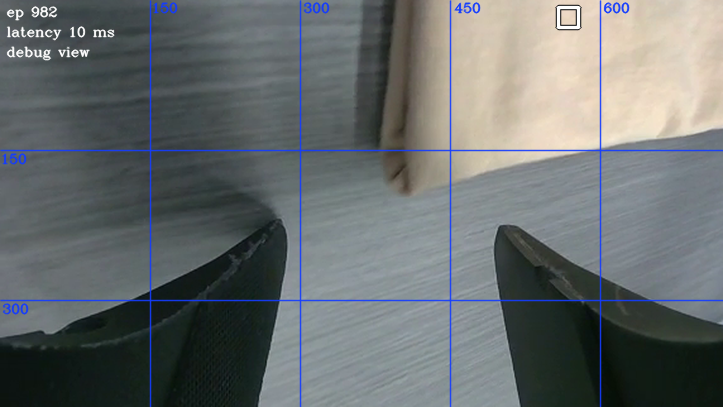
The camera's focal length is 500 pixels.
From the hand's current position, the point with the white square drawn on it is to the right.
